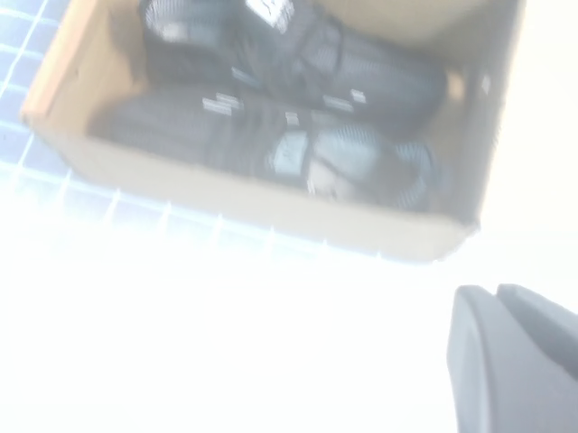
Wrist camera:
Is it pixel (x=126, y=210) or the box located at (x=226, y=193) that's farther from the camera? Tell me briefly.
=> It would be pixel (x=126, y=210).
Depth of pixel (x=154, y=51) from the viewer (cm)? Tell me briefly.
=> Depth: 45.2 cm.
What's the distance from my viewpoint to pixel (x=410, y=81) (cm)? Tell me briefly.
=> Its depth is about 46.0 cm.
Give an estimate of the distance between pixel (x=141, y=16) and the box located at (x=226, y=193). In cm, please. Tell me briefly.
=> About 15.6 cm, straight-line.
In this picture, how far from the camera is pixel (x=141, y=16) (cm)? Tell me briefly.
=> Somewhere near 42.4 cm.
